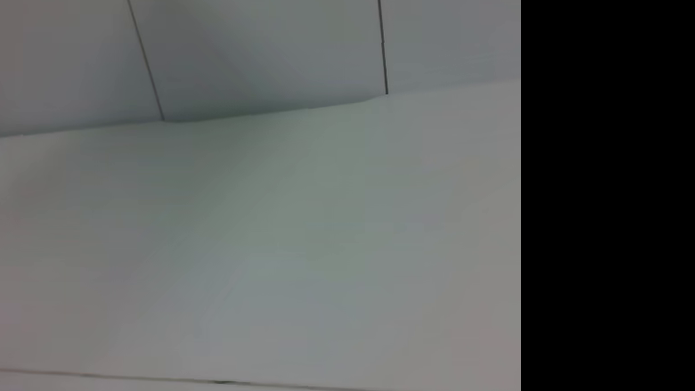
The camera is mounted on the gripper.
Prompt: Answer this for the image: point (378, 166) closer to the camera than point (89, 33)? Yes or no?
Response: Yes

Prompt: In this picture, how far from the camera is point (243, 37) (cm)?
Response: 84.6 cm

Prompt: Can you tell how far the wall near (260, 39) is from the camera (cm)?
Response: 84.0 cm

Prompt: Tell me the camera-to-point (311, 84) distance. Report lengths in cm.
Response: 85.5 cm

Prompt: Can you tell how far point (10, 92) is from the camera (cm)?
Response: 102.1 cm

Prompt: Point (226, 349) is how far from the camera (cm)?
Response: 41.2 cm

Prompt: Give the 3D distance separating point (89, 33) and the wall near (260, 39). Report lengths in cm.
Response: 29.8 cm

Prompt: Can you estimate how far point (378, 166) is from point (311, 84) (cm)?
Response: 25.7 cm

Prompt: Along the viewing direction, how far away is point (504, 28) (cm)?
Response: 77.3 cm

